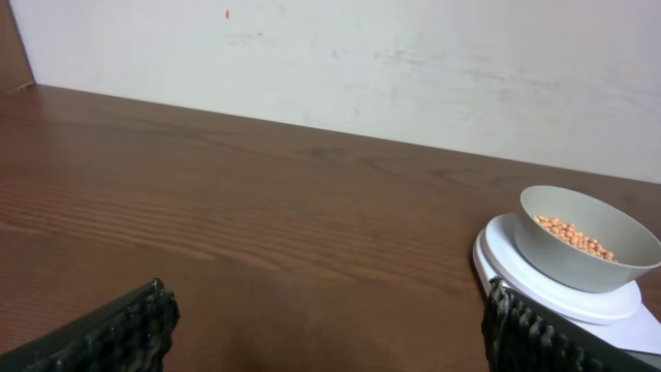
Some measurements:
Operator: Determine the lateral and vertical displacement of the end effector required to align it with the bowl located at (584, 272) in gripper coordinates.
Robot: The sideways and vertical offset from the gripper's axis to the bowl located at (584, 272) is 20.7 cm to the right and 11.2 cm down.
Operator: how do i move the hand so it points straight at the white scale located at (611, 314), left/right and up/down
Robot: To face the white scale head-on, the hand should translate 23.9 cm to the right and 15.1 cm down.
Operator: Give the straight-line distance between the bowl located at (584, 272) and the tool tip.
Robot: Measured from the fingertips, the bowl is 27.6 cm away.
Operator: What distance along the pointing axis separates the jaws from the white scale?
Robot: The gripper's remaining advance to be level with the white scale is 13.7 cm.
